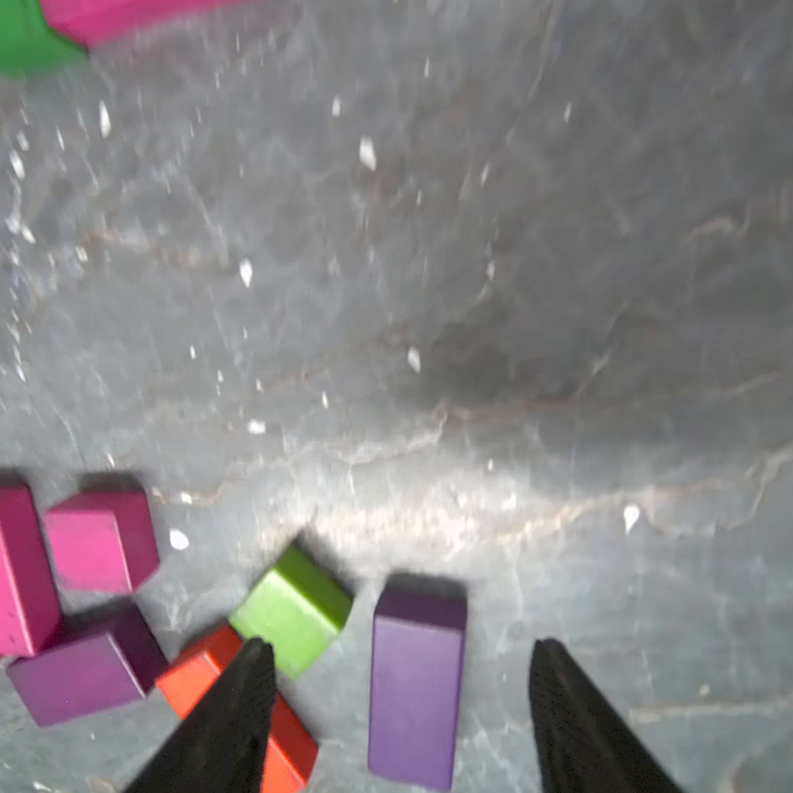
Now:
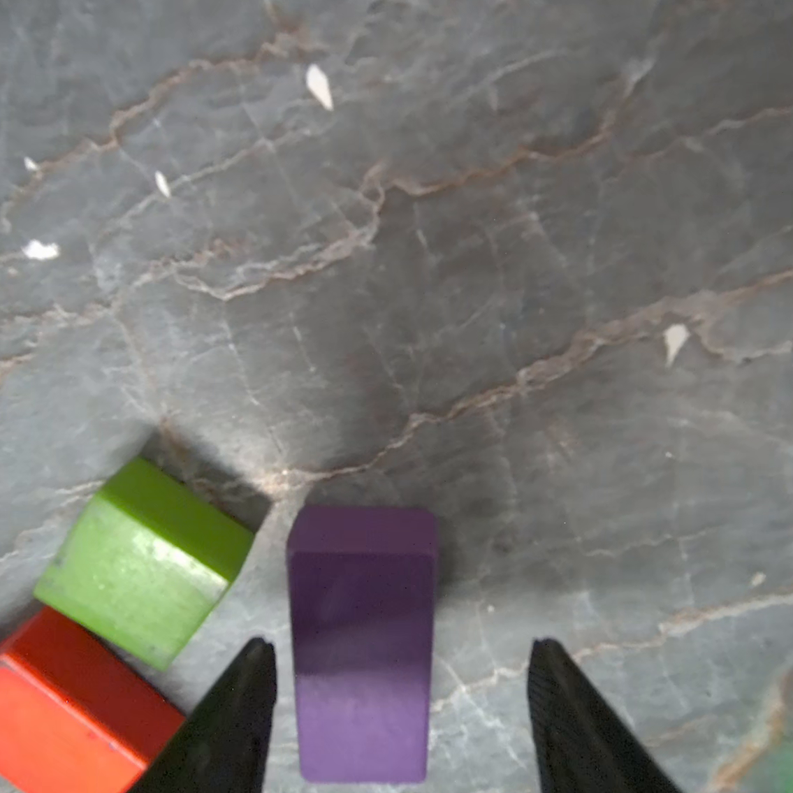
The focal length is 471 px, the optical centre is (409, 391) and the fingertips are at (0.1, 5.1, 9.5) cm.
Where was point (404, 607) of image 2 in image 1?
[444, 664]
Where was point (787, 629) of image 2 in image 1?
[732, 734]
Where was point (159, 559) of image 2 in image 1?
[299, 610]
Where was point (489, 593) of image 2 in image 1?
[503, 666]
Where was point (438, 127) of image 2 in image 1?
[479, 385]
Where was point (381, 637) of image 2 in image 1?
[427, 681]
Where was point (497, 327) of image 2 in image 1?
[512, 496]
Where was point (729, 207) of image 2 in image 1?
[663, 441]
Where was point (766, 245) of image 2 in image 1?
[690, 465]
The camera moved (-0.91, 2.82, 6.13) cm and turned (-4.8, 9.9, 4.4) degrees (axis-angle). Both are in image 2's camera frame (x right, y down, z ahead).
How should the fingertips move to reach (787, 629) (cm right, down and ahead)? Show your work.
Match in image 1: (732, 734)
Lens distortion: small
Corrected for the turn = (732, 734) rotated by (4.8, -9.9, -4.4) degrees = (631, 630)
Parallax in x = 631 − 787 = -156 px
Pixels from centre = 631 − 409 = 222 px
Depth = (focal length × move right − pixels from centre × move ahead) ÷ parallax = (471 × (-0.91) − 222 × 6.13) ÷ (-156) = (-428.61 − 1360.86) ÷ (-156) = -1789.47 ÷ (-156) = 11.5 cm
Right of the camera ≈ 9.3 cm
Down from the camera ≈ 5.4 cm
From the fingertips = (right, down, depth) − fingertips = (9.3, 5.4, 11.5) − (0.1, 5.1, 9.5) = (9.2, 0.3, 2.0) cm
Between the fingers? no
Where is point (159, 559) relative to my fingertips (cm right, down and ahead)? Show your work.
Match in image 1: (299, 610)
Lens distortion: small
Corrected for the turn = (299, 610) rotated by (4.8, -9.9, -4.4) degrees = (231, 585)
Parallax in x = 231 − 159 = 72 px
Pixels from centre = 231 − 409 = -178 px
Depth = (focal length × move right − pixels from centre × move ahead) ÷ parallax = (471 × (-0.91) − (-178) × 6.13) ÷ 72 = (-428.61 − (-1091.14)) ÷ 72 = 662.53 ÷ 72 = 9.2 cm
Right of the camera ≈ -4.9 cm
Down from the camera ≈ 3.1 cm
From the fingertips = (right, down, depth) − fingertips = (-4.9, 3.1, 9.2) − (0.1, 5.1, 9.5) = (-5.0, -2.0, -0.3) cm
Between the fingers? no
